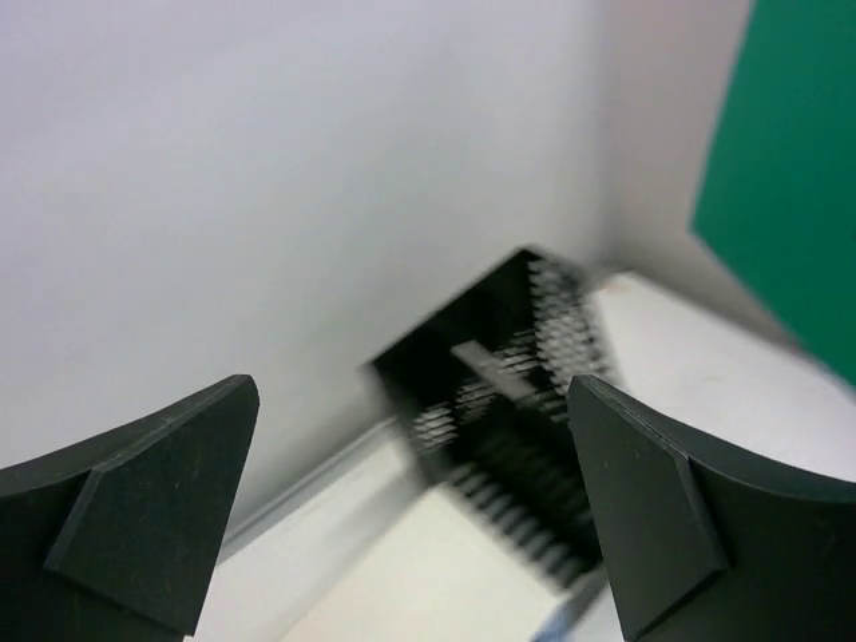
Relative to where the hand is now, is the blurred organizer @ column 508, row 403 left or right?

Right.

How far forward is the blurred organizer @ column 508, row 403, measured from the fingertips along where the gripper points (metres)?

0.175 metres.

